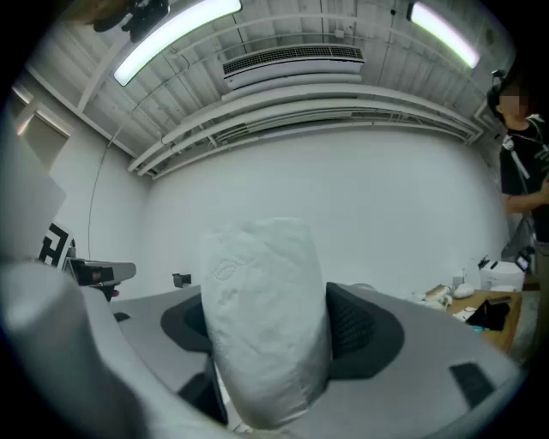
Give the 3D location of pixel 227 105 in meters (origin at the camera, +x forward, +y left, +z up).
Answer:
(0.889, 0.436, 1.010)

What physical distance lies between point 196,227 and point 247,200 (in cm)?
63.1

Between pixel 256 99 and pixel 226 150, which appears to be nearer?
pixel 256 99

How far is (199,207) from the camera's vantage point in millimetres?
1272

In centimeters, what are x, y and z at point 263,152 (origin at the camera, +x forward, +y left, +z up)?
(129.1, 13.9, 71.0)

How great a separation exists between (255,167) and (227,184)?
335 millimetres

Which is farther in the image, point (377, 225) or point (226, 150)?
point (226, 150)

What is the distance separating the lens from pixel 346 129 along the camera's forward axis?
119.4 centimetres

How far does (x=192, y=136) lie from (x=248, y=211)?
103.6 centimetres

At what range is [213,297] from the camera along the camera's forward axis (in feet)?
0.20

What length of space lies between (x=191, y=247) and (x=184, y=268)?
24.5 centimetres

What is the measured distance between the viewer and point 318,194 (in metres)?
1.08

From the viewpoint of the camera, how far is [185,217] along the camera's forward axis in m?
1.28

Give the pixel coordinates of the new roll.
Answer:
(267, 318)

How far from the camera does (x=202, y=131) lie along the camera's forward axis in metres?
1.08

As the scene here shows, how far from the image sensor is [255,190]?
119.7cm

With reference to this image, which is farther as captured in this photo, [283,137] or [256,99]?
[283,137]

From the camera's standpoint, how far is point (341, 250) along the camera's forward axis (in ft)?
3.07
